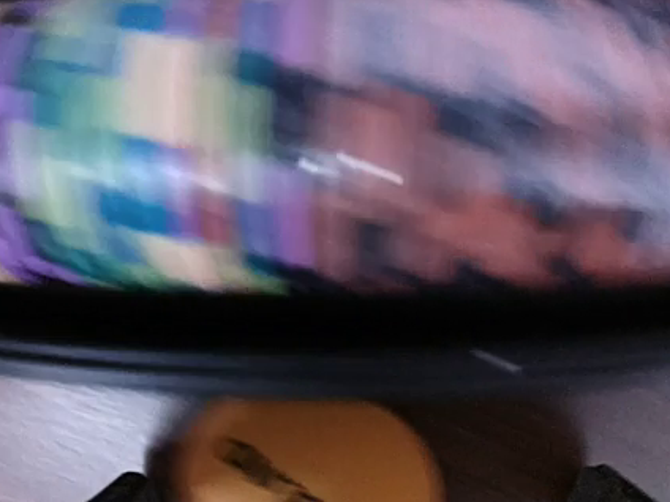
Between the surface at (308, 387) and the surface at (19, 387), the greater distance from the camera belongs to the surface at (19, 387).
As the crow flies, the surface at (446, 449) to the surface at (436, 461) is 3 millimetres.
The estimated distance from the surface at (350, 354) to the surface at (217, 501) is 54 millimetres.
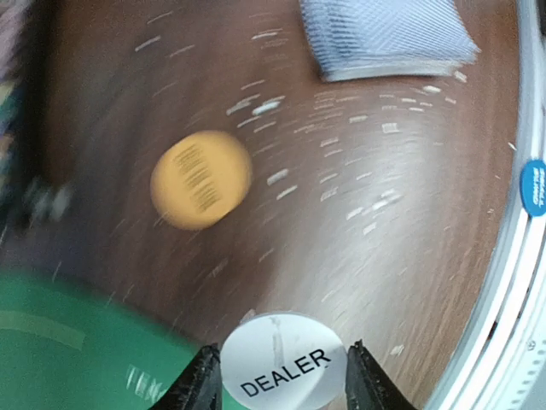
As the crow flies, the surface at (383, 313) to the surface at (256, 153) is 124 millimetres.
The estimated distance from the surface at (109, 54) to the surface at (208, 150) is 103 millimetres.
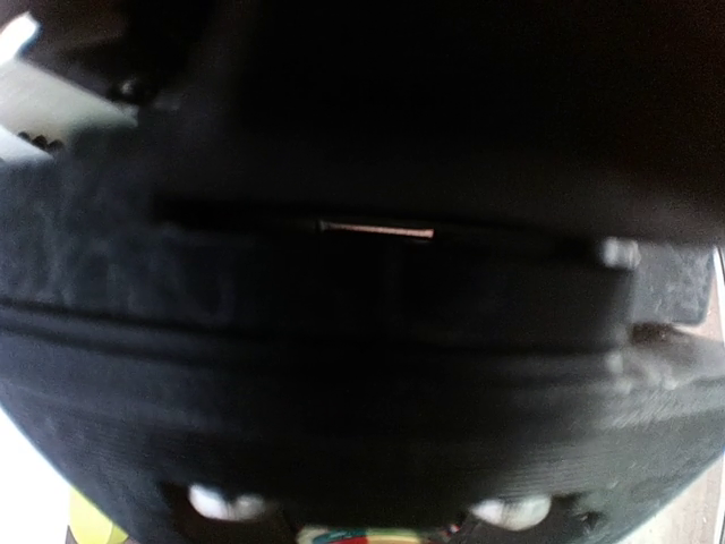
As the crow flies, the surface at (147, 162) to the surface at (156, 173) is 2 millimetres.
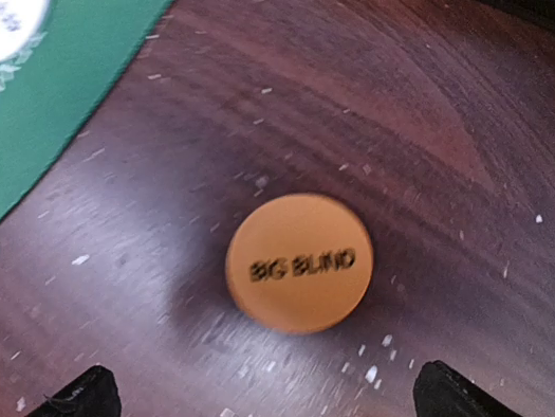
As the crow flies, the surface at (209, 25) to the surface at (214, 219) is 67 millimetres.
